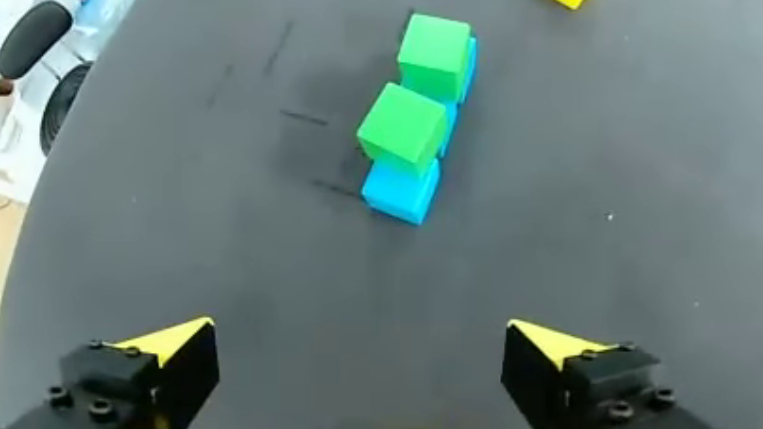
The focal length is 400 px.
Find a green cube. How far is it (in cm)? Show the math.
Position in the image: (401, 133)
Endpoints: (388, 162), (419, 93)
Size in the image = sqrt((419 - 388)^2 + (162 - 93)^2) = 76 px
Real size ≈ 3.4 cm
Distance from the camera = focal length * real size / size in the image = 400 * 3.4 / 76 = 17.9 cm
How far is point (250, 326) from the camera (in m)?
0.219
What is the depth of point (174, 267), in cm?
24.1
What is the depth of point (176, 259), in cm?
24.3
